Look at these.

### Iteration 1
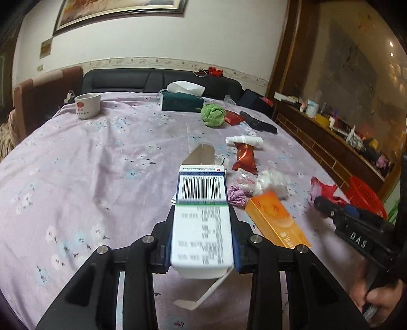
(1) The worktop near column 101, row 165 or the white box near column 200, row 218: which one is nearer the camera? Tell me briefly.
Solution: The white box, by the look of it.
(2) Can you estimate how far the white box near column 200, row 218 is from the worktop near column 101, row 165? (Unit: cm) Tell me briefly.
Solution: approx 20.5 cm
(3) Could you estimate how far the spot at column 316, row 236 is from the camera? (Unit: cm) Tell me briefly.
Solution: Roughly 18.7 cm from the viewpoint.

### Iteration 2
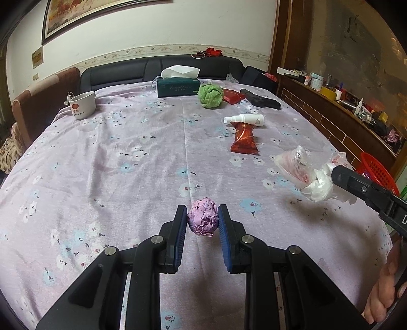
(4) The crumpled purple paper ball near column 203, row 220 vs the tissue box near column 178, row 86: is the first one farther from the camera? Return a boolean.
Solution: false
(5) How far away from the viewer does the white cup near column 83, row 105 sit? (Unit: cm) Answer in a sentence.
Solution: The camera is 32.1 cm from the white cup near column 83, row 105.
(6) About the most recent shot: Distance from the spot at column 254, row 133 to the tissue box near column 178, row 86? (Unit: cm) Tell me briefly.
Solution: Straight line: 29.9 cm.

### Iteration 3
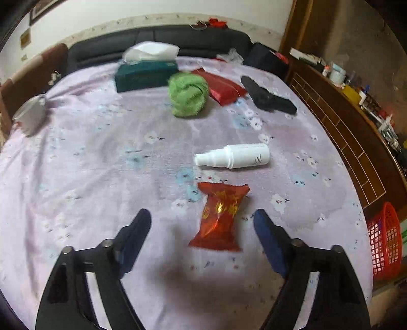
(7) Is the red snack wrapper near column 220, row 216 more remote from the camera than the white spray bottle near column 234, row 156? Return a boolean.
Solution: false
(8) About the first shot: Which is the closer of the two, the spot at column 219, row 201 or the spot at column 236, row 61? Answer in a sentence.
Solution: It's the spot at column 219, row 201.
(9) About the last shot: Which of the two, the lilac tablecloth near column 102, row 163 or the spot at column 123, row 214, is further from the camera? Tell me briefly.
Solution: The lilac tablecloth near column 102, row 163, by depth.
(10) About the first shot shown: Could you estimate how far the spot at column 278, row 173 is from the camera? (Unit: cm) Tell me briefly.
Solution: 23.6 cm, roughly.
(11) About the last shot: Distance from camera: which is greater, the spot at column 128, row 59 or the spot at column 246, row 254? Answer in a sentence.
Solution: The spot at column 128, row 59 is more distant.
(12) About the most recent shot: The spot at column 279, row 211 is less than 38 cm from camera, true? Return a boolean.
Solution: true
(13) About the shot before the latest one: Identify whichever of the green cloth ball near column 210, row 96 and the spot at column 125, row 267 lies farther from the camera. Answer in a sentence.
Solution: The green cloth ball near column 210, row 96 is the more distant one.
